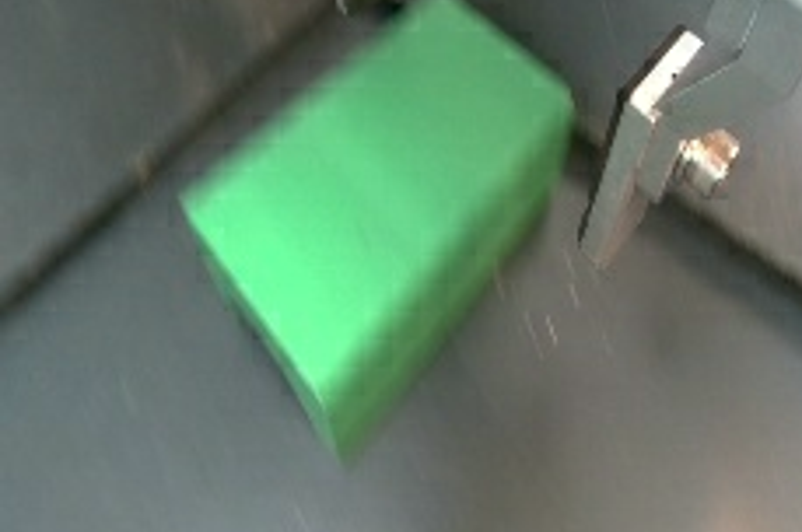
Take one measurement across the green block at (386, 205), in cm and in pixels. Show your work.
True size ~ 10.1 cm
Edge pixels: (260, 332), (532, 60)
Size in pixels = sqrt((532 - 260)**2 + (332 - 60)**2) = 385 px
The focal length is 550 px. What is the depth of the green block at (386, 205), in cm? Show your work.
Distance from the camera = focal length * true size / size in pixels = 550 * 10.1 / 385 = 14.4 cm
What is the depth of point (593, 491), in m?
0.148
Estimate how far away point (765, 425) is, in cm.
15.9
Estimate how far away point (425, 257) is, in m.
0.139
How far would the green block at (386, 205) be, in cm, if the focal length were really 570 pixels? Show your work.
Distance from the camera = focal length * true size / size in pixels = 570 * 10.1 / 385 = 15.0 cm
